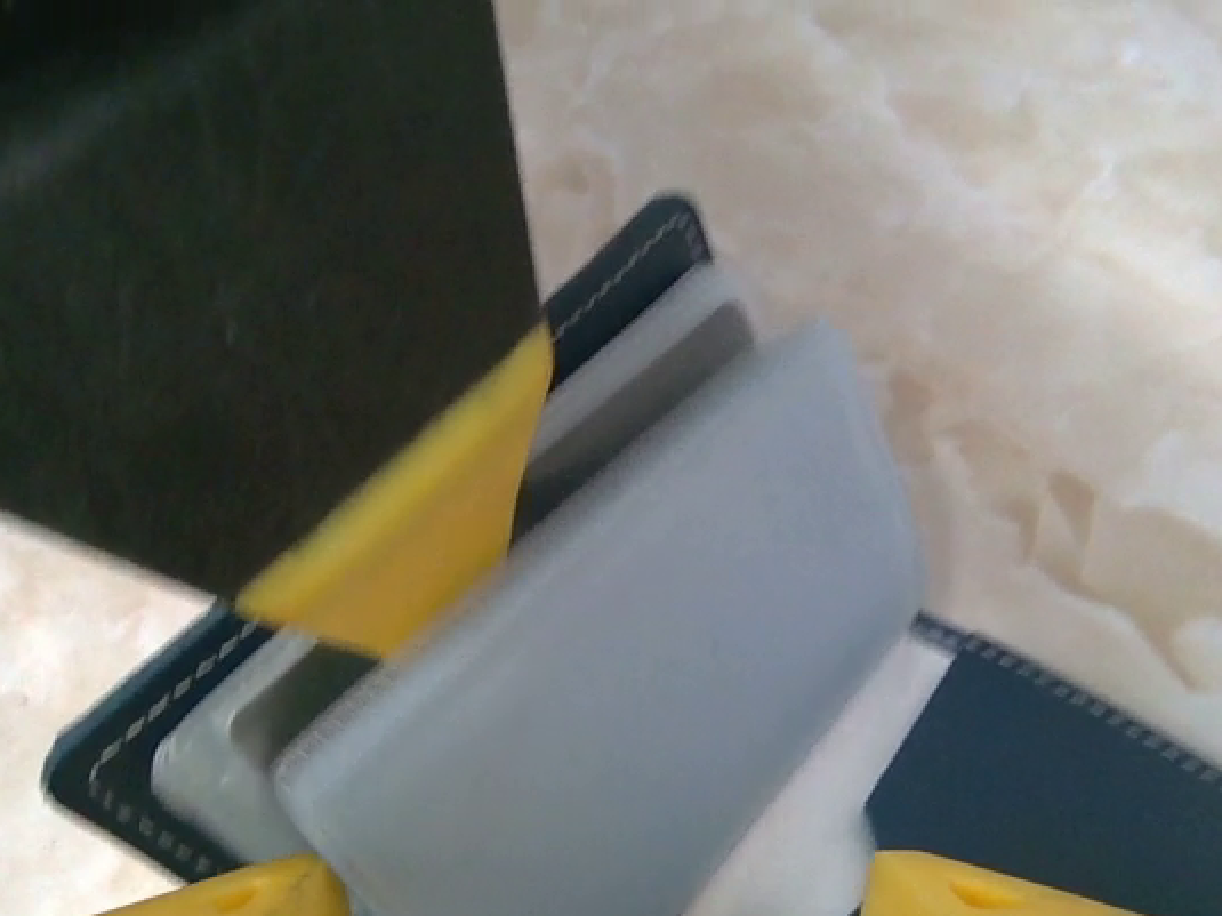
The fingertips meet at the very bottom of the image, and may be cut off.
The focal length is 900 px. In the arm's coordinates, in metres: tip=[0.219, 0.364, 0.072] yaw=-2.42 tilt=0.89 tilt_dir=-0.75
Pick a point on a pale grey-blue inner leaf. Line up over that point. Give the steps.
Pale grey-blue inner leaf: pixel (624, 732)
Spot straight below the gripper: (625, 909)
Gap right in the image ≈ 0.002 m
Gap up in the image ≈ 0.020 m
Image right, in the arm's axes = (cos(yaw), sin(yaw)) = (cos(-2.42), sin(-2.42)) = (-0.751, -0.661)
Image up, in the arm's axes = (-sin(yaw), cos(yaw)) = (0.661, -0.751)
Move = gap right * image right + gap up * image up = 0.002 * (-0.751, -0.661) + 0.020 * (0.661, -0.751) = (0.012, -0.016) m
New position = tip + move = (0.219, 0.364) + (0.012, -0.016) = (0.231, 0.348) m
Length of the move = sqrt(0.012^2 + (-0.016)^2) = 0.02000 m
Already lined up (within 0.02 m)? 0.02000 >= 0.02, so no
